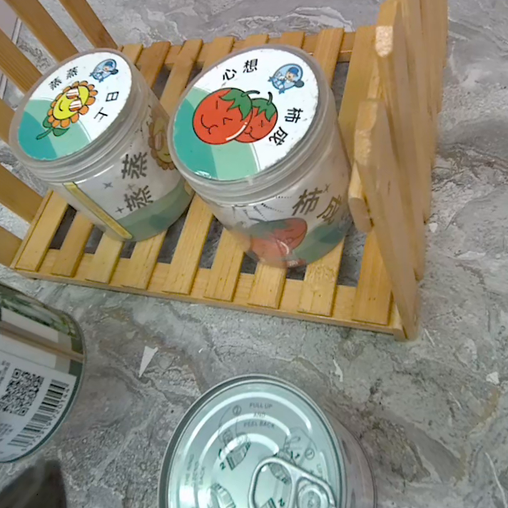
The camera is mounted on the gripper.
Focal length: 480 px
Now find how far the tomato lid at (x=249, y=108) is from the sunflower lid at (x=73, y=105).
4.4 in
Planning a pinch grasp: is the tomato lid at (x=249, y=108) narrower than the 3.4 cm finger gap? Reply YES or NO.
NO
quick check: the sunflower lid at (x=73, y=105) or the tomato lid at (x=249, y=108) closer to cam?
the tomato lid
